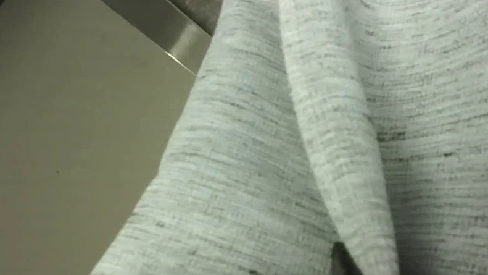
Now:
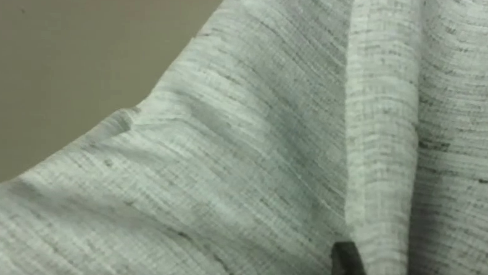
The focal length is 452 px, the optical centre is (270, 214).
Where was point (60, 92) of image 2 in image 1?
[106, 236]
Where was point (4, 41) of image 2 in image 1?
[48, 206]
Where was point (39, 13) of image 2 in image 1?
[73, 172]
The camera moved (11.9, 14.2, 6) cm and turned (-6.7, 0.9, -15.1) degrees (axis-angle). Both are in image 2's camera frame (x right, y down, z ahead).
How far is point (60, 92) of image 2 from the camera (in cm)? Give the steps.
In image 1: (106, 236)
Lens distortion: small
Corrected for the turn = (106, 236) rotated by (6.7, -0.9, 15.1) degrees = (104, 139)
Disparity in y = 139 − 92 = 47 px
Pixels from centre = 139 − 214 = -75 px
Depth = (focal length × move down − pixels from centre × move ahead) / disparity = (452 × 14.2 − (-75) × 6) / 47 = (6418.4 − (-450)) / 47 = 6868.4 / 47 = 146.1 cm
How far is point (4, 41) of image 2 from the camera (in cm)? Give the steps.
In image 1: (48, 206)
Lens distortion: small
Corrected for the turn = (48, 206) rotated by (6.7, -0.9, 15.1) degrees = (52, 93)
Disparity in y = 93 − 41 = 52 px
Pixels from centre = 93 − 214 = -121 px
Depth = (focal length × move down − pixels from centre × move ahead) / disparity = (452 × 14.2 − (-121) × 6) / 52 = (6418.4 − (-726)) / 52 = 7144.4 / 52 = 137.4 cm
